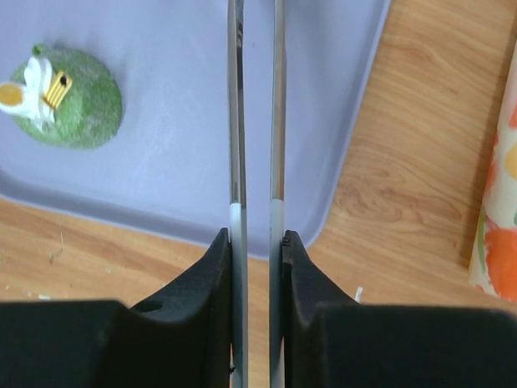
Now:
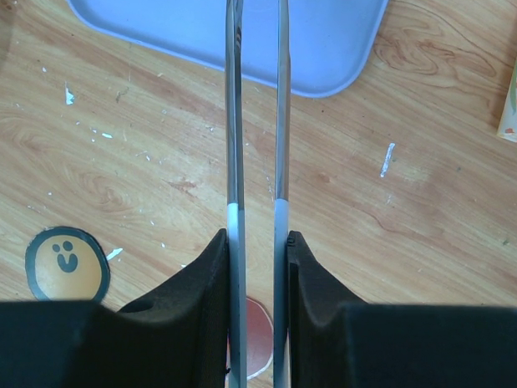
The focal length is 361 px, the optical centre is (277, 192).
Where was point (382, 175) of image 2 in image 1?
hidden
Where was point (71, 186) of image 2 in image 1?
hidden
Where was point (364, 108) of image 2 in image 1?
[327, 256]
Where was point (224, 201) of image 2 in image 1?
hidden
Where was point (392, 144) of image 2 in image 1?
[360, 288]
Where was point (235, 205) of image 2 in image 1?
moved
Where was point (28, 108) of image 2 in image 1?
out of view
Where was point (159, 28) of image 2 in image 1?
[88, 189]
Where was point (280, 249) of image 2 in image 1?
moved
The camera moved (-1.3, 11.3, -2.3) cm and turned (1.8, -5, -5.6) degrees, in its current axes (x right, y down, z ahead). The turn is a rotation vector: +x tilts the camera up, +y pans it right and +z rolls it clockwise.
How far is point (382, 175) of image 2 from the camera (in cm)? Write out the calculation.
In image 1: hidden, so can't triangulate
Depth by eye: about 26.4 cm
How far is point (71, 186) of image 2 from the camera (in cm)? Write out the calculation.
In image 1: hidden, so can't triangulate
Depth by eye: about 30.4 cm
